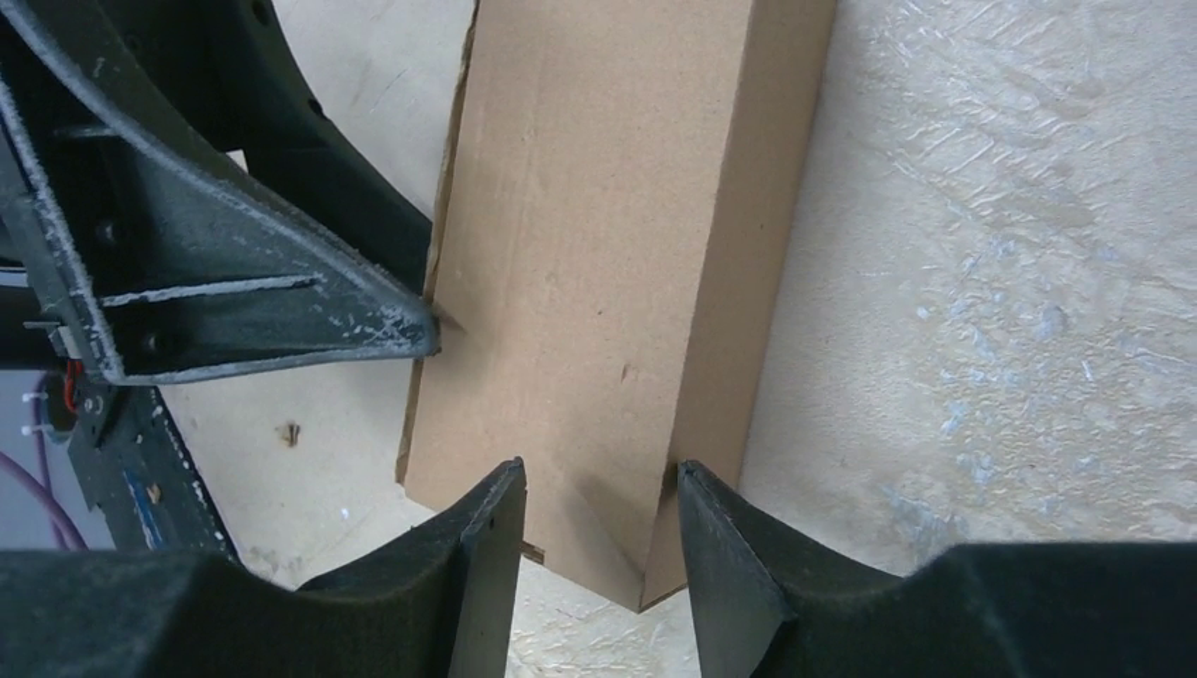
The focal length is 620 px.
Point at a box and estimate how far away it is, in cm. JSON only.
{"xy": [637, 102], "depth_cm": 15.4}
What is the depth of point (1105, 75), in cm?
14.4
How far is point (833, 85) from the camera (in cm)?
17.8
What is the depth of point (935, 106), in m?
0.164
